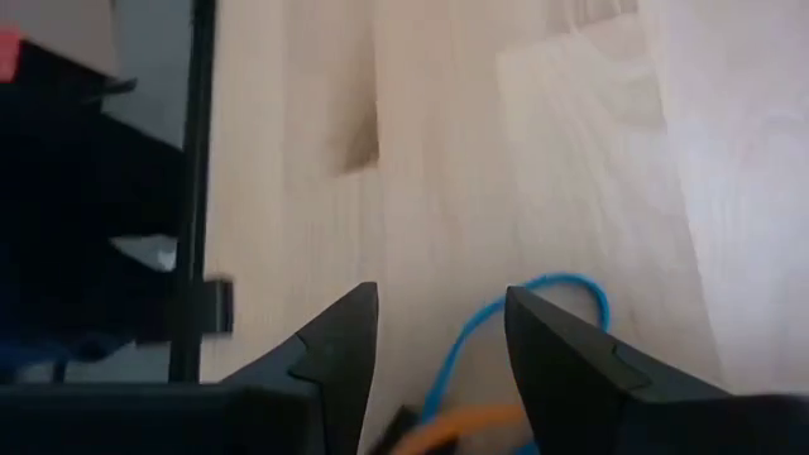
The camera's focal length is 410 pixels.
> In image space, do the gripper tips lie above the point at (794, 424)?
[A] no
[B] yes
[B] yes
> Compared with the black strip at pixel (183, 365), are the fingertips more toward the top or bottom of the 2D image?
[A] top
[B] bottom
[A] top
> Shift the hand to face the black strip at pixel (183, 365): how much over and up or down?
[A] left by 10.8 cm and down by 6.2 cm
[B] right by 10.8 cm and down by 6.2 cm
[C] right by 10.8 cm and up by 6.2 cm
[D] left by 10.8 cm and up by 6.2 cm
[A] left by 10.8 cm and down by 6.2 cm
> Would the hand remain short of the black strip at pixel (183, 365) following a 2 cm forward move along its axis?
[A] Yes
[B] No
[A] Yes
